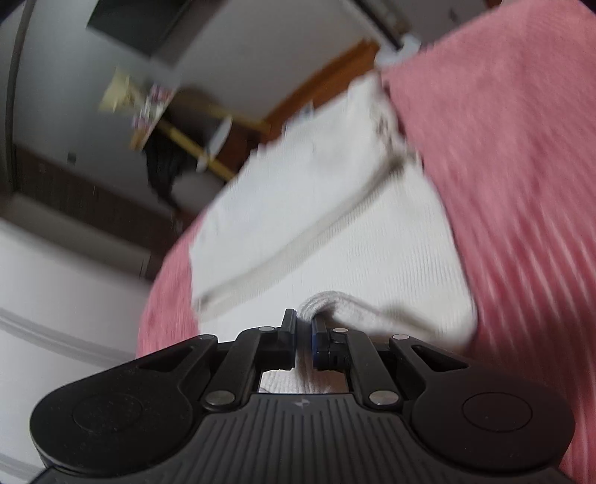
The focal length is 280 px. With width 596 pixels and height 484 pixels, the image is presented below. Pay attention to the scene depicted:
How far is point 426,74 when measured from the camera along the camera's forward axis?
265 millimetres

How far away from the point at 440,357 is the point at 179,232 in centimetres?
263.5

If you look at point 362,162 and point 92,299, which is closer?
point 362,162

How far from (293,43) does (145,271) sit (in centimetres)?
293.6

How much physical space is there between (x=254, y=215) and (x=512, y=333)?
1.153 ft

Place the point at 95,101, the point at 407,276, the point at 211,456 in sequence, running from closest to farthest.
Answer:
the point at 211,456, the point at 407,276, the point at 95,101

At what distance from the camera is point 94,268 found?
124.6 centimetres

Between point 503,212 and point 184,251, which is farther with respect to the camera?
point 184,251

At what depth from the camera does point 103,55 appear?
1.03m

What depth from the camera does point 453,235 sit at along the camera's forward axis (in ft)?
0.66

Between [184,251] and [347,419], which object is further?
[184,251]

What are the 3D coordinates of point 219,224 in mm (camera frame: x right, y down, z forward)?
(-151, -53, 485)

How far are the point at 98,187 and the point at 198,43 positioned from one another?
1693 mm

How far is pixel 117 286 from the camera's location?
1.32 meters

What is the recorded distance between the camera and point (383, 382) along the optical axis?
63 mm

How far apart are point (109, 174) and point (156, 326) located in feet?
6.80

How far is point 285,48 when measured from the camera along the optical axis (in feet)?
4.09

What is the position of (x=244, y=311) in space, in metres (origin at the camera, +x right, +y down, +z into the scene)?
(-0.074, 0.072, 0.341)

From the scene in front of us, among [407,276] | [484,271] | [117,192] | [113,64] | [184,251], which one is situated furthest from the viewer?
[117,192]

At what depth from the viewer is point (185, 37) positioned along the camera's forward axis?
1098 mm

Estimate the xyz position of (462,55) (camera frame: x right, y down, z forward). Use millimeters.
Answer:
(187, -234, 226)

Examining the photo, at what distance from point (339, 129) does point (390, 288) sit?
20.2 centimetres

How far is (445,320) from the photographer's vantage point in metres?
0.17
